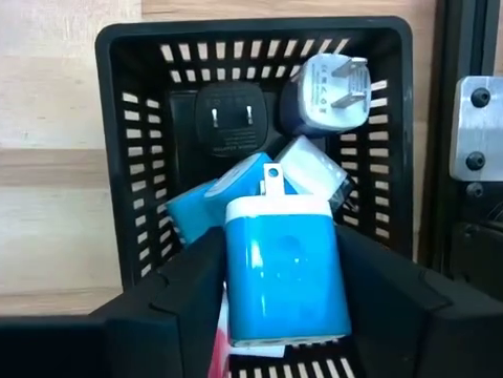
Question: Is the straight-line distance from the robot's fingertips to the white plug at column 328, row 89 more than 38 millimeters? Write 1 for yes and 0 for no.
Answer: 1

Question: which direction does the blue charger need to be dragged to reach the black basket at column 130, row 158, right or left?
Answer: left

Question: Is the white block at column 313, row 172 sitting more than 50 millimeters off the gripper's centerline? Write 1 for yes and 0 for no.
Answer: 0

Question: Using the black plug at column 230, row 119 as the anchor, say whether the black basket at column 130, row 158 is right or left of it in the image.
Answer: left

Question: Which way in the image, up or down, should the robot move the blue charger to put it at the white block at column 313, row 172?
Answer: up

